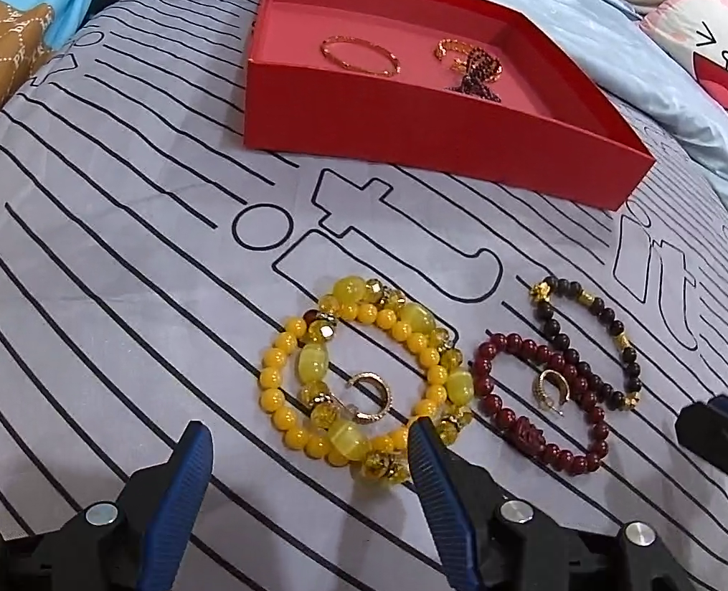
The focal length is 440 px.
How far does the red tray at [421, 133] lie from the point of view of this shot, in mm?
Around 203 mm
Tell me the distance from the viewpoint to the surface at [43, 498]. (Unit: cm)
Around 9.8 cm
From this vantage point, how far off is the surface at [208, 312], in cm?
Around 15.0 cm
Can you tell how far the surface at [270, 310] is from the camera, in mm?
Around 157 mm
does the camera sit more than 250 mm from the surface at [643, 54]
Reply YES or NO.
YES
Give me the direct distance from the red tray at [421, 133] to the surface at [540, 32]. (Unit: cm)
Around 24.2 cm
